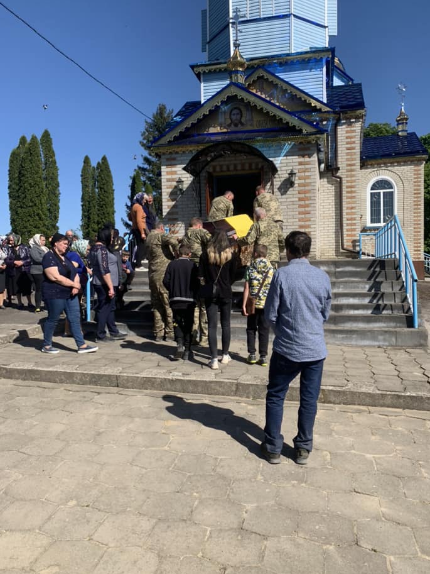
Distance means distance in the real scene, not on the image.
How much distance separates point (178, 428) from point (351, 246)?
551 inches

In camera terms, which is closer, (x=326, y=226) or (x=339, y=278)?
(x=339, y=278)

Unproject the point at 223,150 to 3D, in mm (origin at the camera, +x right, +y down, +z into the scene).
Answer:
(267, -4135, 12647)

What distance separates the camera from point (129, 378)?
516 cm

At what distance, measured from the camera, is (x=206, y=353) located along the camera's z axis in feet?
21.2

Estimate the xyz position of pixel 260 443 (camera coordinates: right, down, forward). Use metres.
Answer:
(0.39, 1.37, 3.62)

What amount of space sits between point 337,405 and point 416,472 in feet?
4.76

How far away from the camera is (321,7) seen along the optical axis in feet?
59.4

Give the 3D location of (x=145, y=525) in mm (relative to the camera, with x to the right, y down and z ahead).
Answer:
(-420, 1435, 2501)

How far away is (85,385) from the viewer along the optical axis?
5.32 metres

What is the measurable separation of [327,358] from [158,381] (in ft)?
8.43

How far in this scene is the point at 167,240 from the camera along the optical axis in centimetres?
707

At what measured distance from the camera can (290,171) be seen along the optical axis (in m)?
12.6

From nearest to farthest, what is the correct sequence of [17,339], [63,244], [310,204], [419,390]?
1. [419,390]
2. [63,244]
3. [17,339]
4. [310,204]

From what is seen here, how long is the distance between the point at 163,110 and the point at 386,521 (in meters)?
46.7

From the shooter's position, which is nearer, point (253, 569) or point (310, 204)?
point (253, 569)

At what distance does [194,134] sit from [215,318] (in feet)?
31.5

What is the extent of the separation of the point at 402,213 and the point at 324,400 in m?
19.2

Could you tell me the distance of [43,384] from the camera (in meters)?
5.36

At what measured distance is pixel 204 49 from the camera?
814 inches

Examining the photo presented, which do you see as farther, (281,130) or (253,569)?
(281,130)

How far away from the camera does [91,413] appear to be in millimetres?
4305

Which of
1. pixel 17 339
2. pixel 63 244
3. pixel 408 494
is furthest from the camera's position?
pixel 17 339
